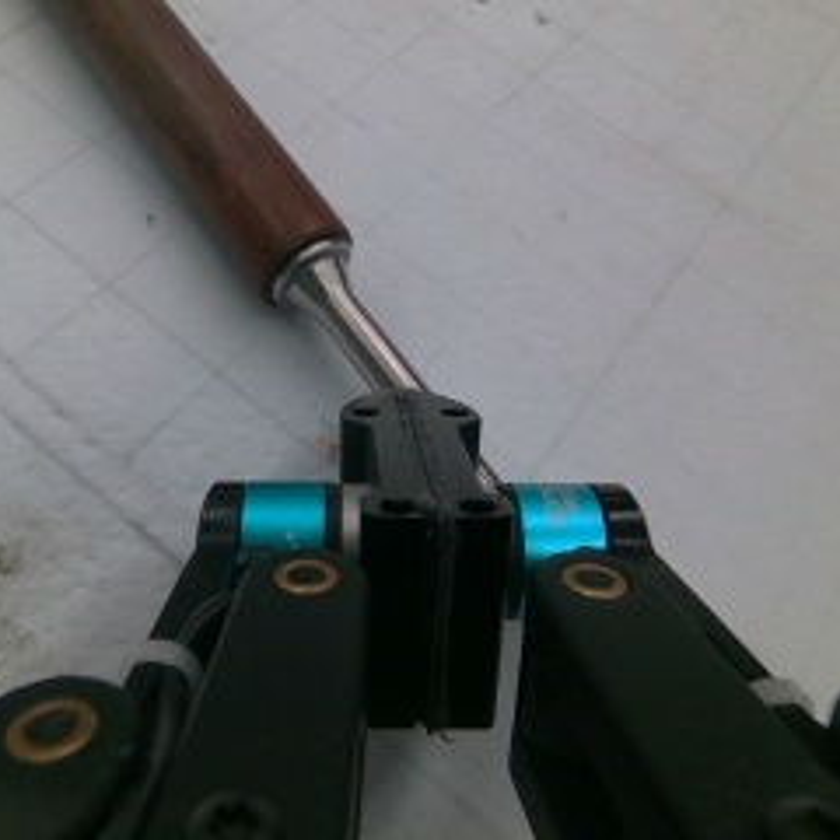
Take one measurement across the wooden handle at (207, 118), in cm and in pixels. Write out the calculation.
Actual size ≈ 1.7 cm
Opposite edges: (157, 157), (238, 96)
Apparent size = √((238 - 157)² + (157 - 96)²) = 101 px
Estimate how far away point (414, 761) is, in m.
0.10
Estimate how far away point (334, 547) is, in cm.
7.6
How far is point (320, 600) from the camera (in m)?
0.06
